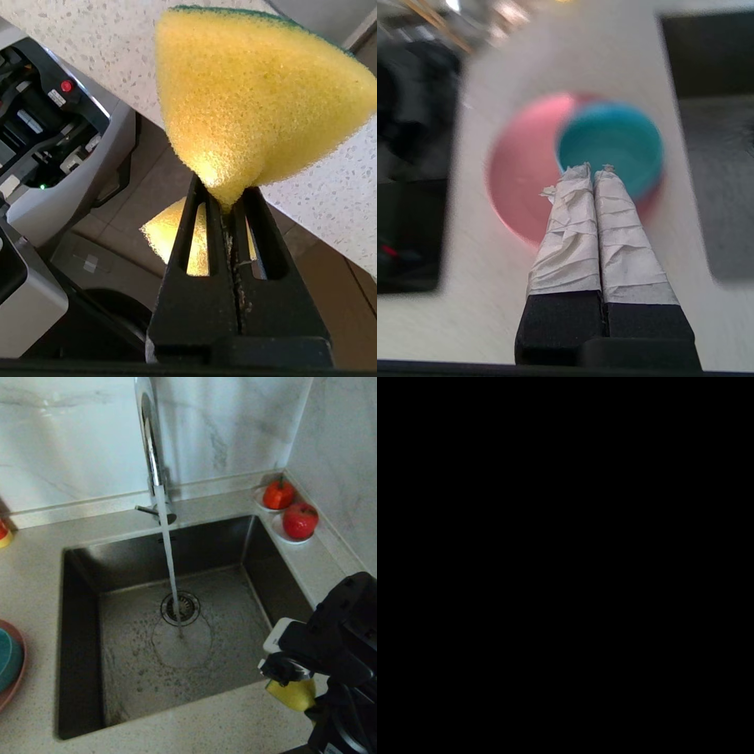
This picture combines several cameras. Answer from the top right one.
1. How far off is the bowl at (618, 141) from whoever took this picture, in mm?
405 mm.
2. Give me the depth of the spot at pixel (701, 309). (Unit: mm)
357 mm.
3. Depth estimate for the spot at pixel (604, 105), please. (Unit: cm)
38.6 cm.
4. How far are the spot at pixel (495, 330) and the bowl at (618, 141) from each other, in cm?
25.3 cm.
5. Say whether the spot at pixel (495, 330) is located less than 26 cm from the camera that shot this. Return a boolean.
False
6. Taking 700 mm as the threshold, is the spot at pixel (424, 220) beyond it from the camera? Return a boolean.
False
